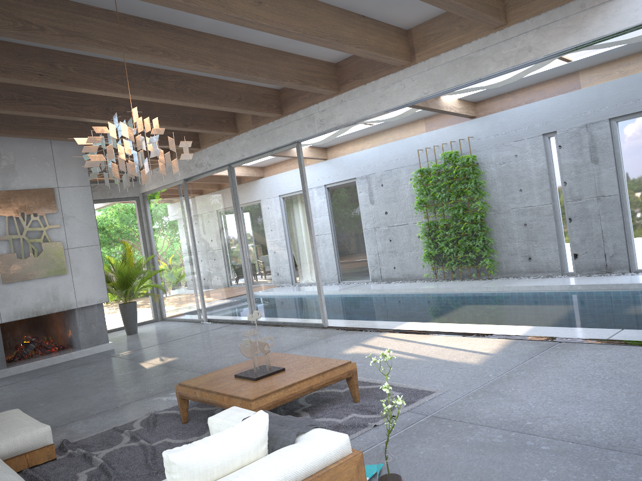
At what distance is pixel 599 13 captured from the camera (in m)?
4.79

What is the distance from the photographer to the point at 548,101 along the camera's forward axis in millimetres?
9466

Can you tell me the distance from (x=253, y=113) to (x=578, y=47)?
13.9ft

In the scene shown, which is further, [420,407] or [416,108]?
[416,108]

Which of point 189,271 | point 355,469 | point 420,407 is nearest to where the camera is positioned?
point 355,469

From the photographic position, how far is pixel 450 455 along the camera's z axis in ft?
10.8

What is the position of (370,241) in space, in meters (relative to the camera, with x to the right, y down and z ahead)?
(1.14, 0.02, 12.89)

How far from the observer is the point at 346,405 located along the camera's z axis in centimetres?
443

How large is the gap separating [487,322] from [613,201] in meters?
3.55

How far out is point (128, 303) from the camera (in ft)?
33.8

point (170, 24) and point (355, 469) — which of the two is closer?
point (355, 469)

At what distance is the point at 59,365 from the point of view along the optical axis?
8.27 m

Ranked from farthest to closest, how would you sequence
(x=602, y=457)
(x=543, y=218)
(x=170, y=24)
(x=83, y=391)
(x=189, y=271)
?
(x=189, y=271)
(x=543, y=218)
(x=83, y=391)
(x=170, y=24)
(x=602, y=457)

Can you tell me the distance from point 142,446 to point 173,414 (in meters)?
0.71

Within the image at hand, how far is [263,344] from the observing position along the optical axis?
4477mm

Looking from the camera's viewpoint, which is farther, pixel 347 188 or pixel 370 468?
pixel 347 188

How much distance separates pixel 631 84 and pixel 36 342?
10.1m

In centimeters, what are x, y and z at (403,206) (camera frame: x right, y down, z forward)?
(179, -73, 1206)

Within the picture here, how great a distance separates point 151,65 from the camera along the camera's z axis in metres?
6.64

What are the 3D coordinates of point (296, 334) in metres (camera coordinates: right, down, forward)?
(-0.34, 1.34, 7.91)

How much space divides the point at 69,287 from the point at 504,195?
301 inches

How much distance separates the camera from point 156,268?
463 inches

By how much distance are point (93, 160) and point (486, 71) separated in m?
3.93
